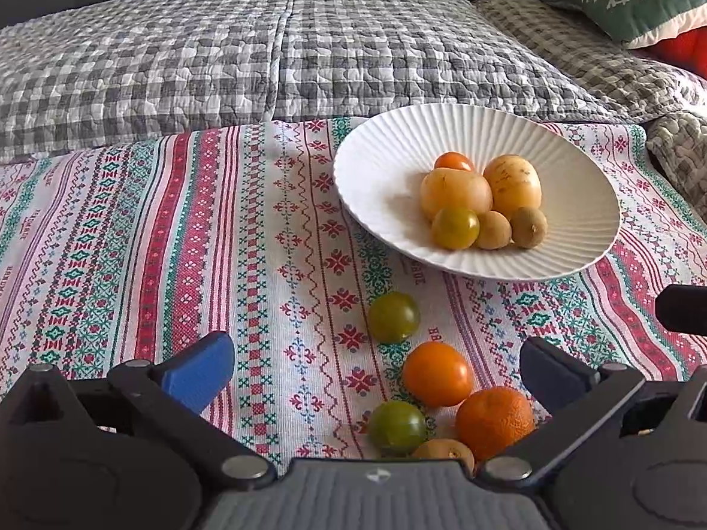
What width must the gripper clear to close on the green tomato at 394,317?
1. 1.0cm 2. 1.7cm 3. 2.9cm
3
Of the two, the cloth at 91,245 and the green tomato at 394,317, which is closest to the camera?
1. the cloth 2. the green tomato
2
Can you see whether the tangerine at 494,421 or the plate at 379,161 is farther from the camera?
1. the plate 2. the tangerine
1
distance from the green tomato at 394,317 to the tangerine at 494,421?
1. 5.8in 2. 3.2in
2
